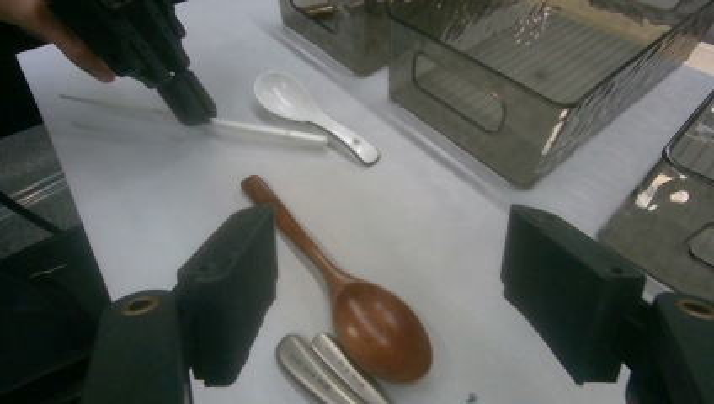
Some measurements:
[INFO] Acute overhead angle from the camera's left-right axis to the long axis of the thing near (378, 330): 48°
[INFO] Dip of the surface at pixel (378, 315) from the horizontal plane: 9°
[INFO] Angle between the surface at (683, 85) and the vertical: 90°
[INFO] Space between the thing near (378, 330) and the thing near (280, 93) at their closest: 6.5 cm
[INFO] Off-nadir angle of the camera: 37°
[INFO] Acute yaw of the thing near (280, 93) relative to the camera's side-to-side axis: 33°
